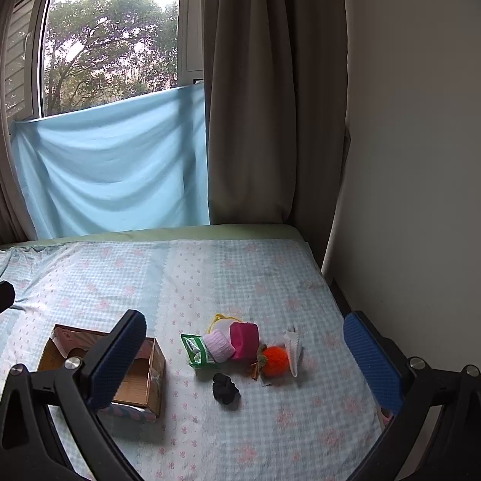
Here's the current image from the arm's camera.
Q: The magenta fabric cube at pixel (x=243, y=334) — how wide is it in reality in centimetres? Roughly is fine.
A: About 7 centimetres, judging by the image.
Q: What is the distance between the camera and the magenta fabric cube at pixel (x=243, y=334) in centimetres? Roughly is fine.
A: That's 53 centimetres.
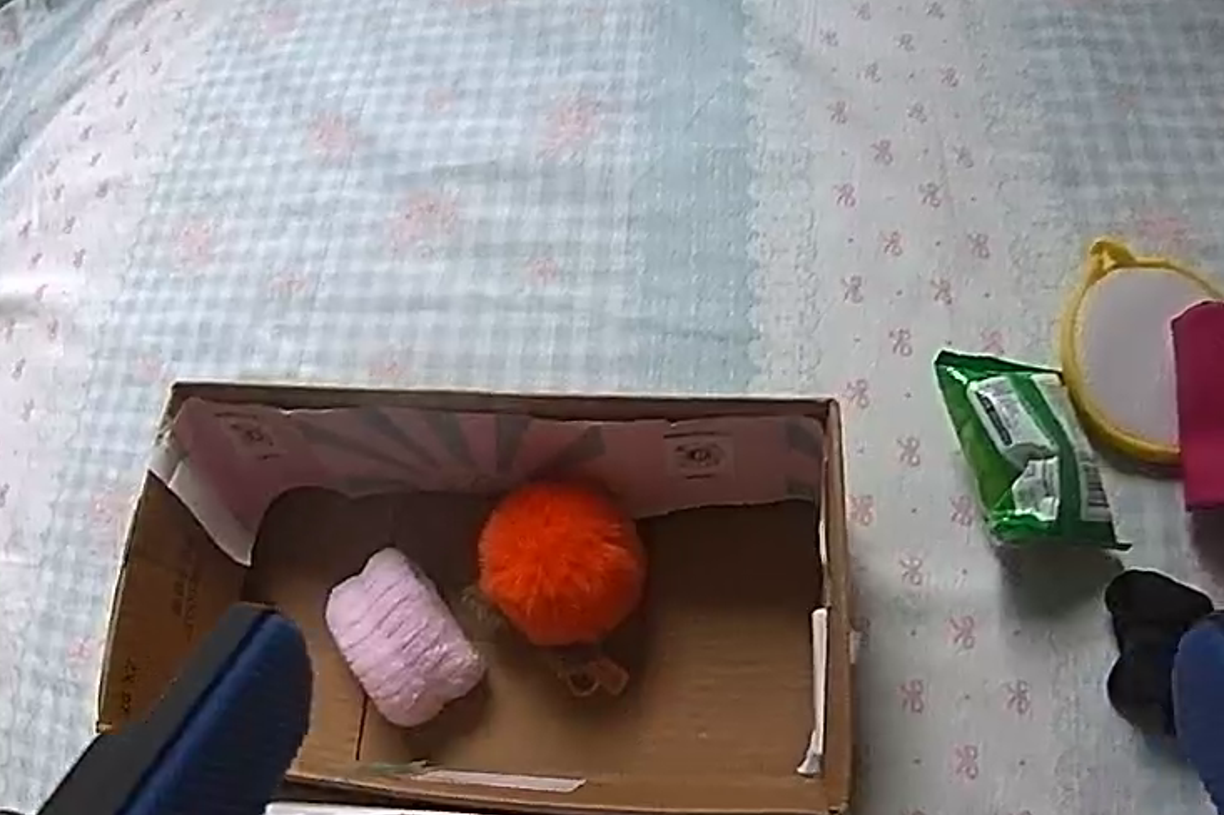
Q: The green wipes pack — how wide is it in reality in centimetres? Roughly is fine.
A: About 5 centimetres, judging by the image.
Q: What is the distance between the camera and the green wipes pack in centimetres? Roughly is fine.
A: That's 44 centimetres.
